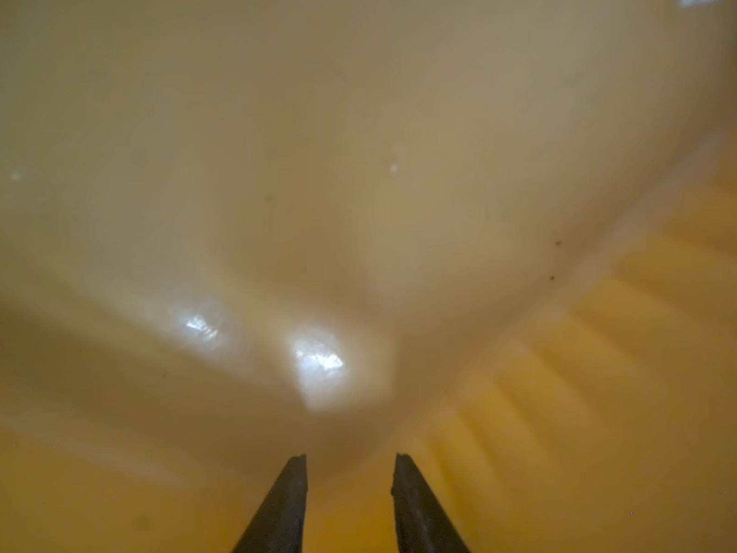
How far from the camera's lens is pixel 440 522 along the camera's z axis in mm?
65

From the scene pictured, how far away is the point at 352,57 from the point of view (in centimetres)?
7.0

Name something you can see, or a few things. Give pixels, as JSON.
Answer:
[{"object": "yellow floor", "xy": [355, 191]}]

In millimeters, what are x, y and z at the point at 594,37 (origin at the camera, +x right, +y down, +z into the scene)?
(51, -50, 77)

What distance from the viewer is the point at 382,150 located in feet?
0.256

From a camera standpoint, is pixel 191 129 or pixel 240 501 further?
pixel 240 501

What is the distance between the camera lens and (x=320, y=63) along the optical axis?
0.070 meters

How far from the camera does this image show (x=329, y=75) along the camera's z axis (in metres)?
0.071

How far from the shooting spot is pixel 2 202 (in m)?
0.062

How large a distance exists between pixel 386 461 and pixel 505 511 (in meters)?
0.039

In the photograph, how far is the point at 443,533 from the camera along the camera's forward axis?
0.202 ft

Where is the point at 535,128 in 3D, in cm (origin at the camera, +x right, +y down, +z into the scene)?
(4.2, -3.5, 8.4)

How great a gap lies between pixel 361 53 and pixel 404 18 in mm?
11

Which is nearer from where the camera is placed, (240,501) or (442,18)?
(442,18)

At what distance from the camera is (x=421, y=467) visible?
0.102m

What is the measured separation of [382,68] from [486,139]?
0.031m

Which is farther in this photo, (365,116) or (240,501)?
(240,501)
